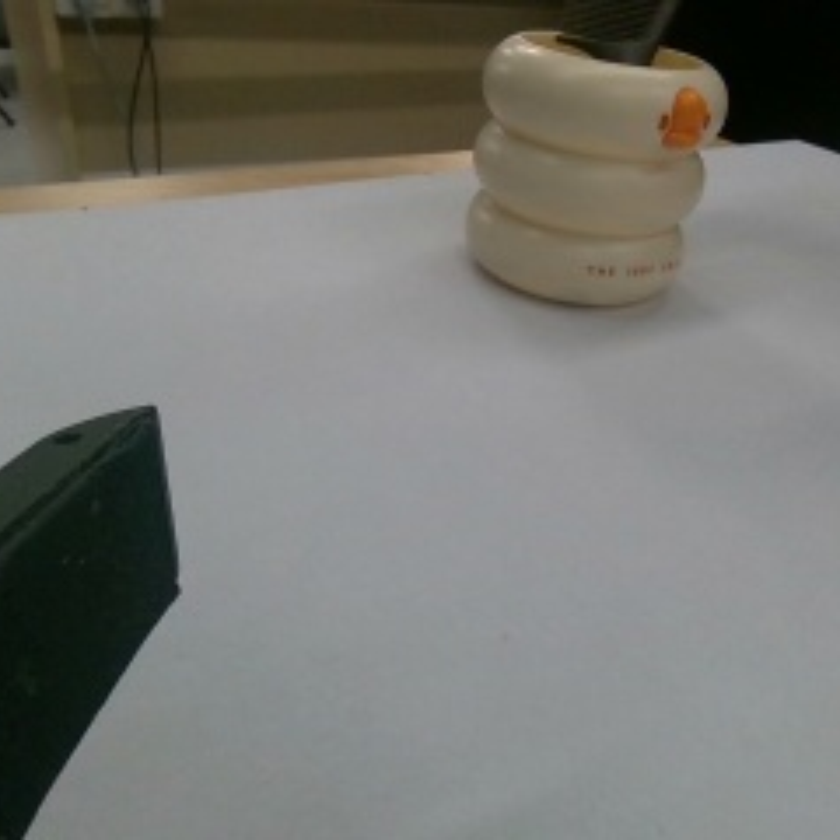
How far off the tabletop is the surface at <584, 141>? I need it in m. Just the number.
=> 0.07
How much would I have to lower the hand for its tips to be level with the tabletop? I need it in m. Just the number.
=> 0.07
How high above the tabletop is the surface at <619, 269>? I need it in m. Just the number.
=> 0.02
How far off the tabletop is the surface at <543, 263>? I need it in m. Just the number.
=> 0.02
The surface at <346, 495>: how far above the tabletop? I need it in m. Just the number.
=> 0.00
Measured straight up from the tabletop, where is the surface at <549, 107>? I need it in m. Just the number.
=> 0.08
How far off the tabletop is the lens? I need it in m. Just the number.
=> 0.14
